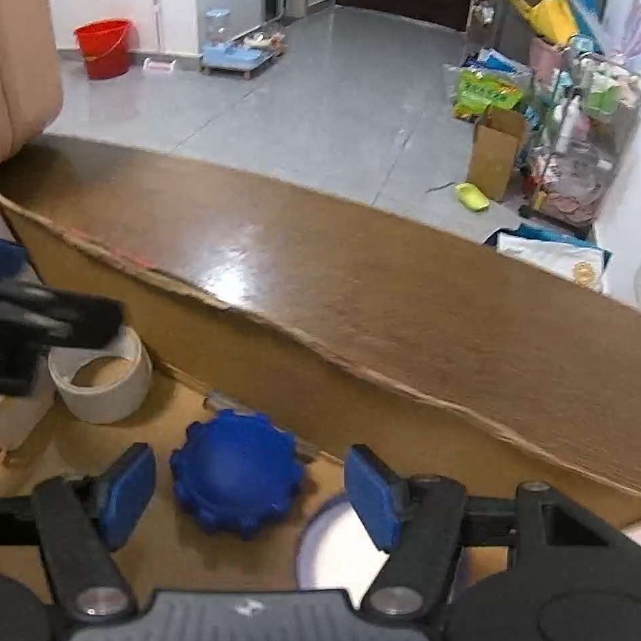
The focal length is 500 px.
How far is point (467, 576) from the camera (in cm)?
17.1
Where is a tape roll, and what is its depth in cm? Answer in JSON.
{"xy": [102, 404], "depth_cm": 21.2}
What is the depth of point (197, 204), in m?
0.34
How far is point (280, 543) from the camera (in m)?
0.19
